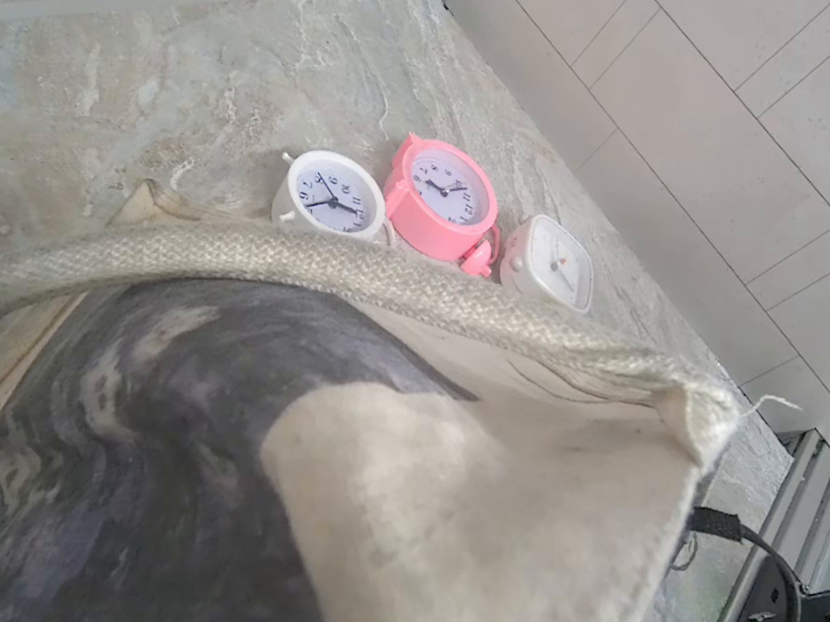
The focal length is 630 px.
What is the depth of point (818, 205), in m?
0.66
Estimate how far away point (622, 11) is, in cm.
72.4
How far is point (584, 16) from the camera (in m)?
0.75
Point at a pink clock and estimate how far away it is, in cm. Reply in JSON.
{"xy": [438, 190], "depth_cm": 58.2}
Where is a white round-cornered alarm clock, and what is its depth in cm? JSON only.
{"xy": [544, 268], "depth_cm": 59.0}
